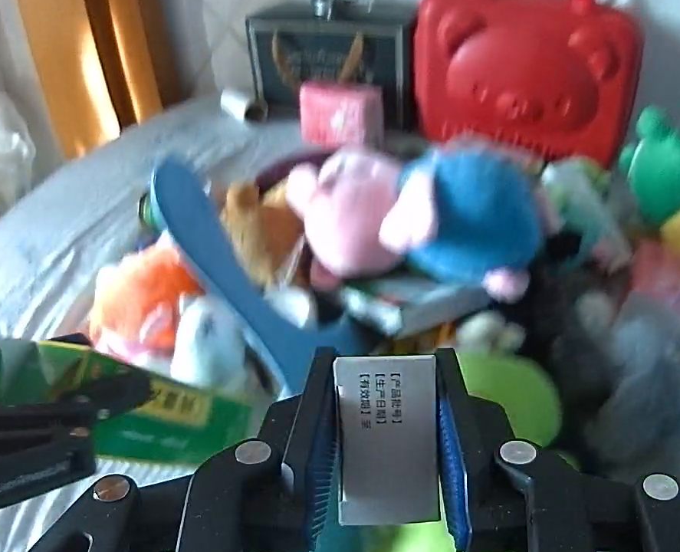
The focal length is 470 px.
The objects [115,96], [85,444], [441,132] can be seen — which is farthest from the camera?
[115,96]

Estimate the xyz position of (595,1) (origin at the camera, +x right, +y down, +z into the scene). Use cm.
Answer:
(29.2, -31.6, 42.2)

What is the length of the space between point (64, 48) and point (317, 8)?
0.585 metres

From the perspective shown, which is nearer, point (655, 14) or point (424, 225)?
point (424, 225)

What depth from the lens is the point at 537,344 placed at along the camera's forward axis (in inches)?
11.88

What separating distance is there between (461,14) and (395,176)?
0.294 metres

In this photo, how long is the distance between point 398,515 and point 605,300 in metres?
0.347

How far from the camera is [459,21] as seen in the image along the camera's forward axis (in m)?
0.485

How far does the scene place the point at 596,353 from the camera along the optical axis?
0.924 feet

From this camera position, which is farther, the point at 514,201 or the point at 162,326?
the point at 162,326

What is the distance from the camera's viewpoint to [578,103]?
47.9 cm

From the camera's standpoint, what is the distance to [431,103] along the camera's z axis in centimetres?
57.9

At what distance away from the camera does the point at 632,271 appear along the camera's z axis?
1.228 ft

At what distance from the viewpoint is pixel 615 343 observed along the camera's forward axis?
28.2 centimetres

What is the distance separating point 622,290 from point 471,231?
0.204m

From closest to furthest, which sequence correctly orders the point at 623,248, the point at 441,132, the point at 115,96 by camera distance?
the point at 623,248 → the point at 441,132 → the point at 115,96

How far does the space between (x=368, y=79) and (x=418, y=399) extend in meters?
0.616

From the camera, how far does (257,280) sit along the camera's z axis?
1.221 feet

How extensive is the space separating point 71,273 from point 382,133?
0.457 metres

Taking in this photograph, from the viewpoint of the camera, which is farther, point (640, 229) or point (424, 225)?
point (640, 229)

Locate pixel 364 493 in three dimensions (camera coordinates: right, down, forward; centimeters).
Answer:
(0.4, 4.8, 9.7)

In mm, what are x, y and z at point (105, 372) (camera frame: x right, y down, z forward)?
(-102, 43, 185)

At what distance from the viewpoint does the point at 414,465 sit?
3.76 inches
